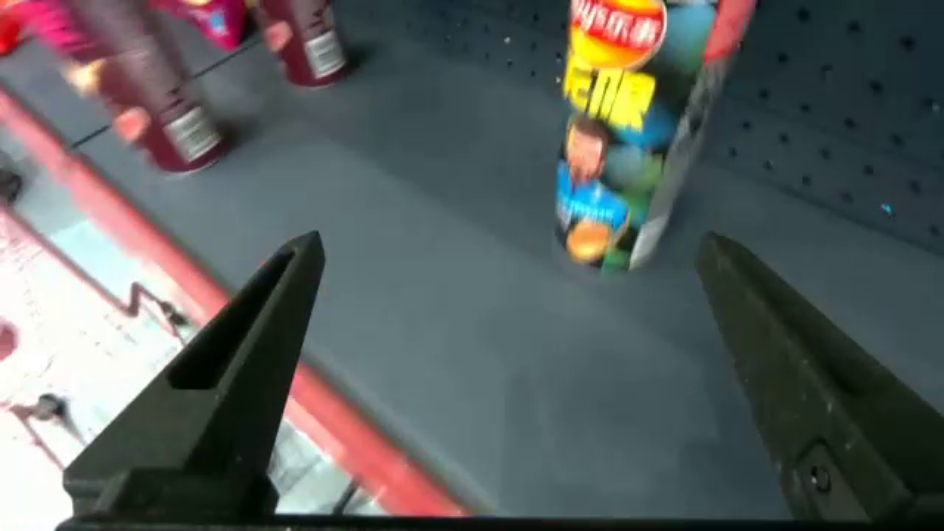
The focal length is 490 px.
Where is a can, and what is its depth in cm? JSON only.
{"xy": [123, 65], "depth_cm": 30.8}
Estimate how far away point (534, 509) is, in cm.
23.1
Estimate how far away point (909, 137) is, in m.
0.284
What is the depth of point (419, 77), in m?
0.447
